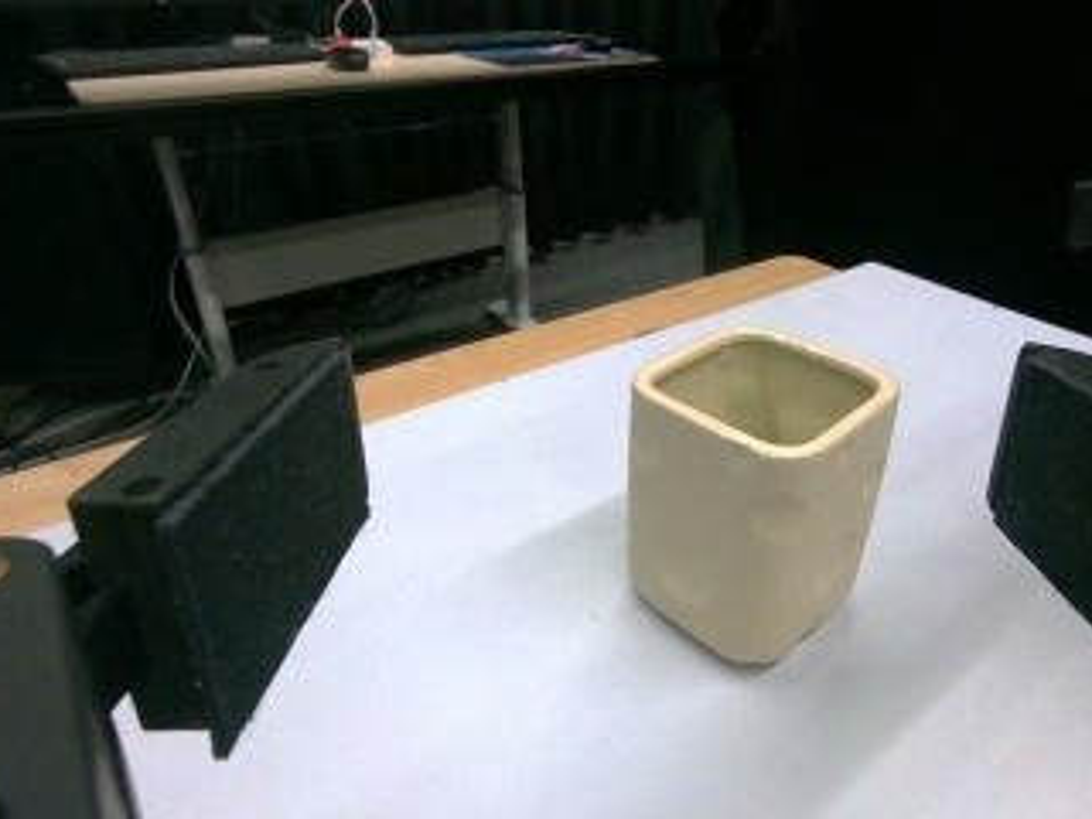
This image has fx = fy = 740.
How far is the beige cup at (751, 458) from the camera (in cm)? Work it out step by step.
True size ≈ 13.1 cm
Endpoints: (709, 648), (779, 335)
Size in the image = √((779 − 709)² + (648 − 335)²) = 321 px
Depth = focal length × true size / size in the image = 740 × 13.1 / 321 = 30.2 cm
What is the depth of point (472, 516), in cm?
38.1
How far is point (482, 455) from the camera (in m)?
0.428
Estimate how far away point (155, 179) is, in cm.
177.4
